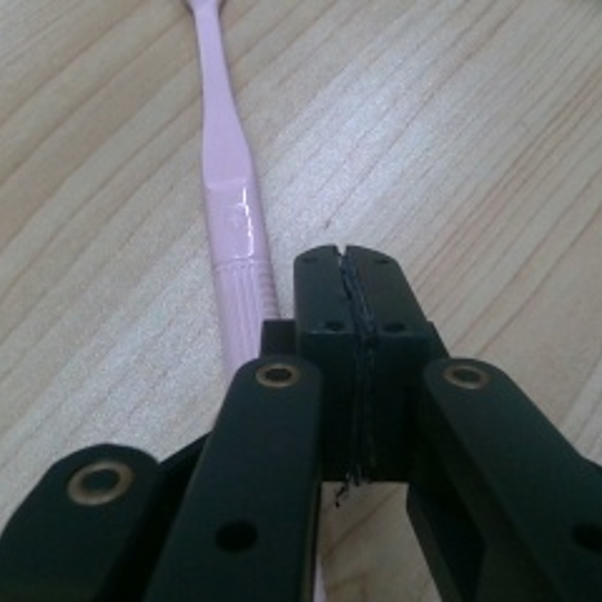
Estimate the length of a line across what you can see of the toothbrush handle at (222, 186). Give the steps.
Physical span ≈ 1.2 cm
Edge pixels: (204, 189), (256, 183)
Span in the image = √((256 − 204)² + (189 − 183)²) = 52 px
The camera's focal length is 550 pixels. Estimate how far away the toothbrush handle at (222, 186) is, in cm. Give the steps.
Depth = focal length × physical span / span in the image = 550 × 1.2 / 52 = 12.7 cm
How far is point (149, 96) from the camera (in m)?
0.13
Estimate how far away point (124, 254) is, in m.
0.12
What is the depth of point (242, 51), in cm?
13.8
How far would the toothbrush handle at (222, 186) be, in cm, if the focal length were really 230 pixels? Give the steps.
Depth = focal length × physical span / span in the image = 230 × 1.2 / 52 = 5.3 cm
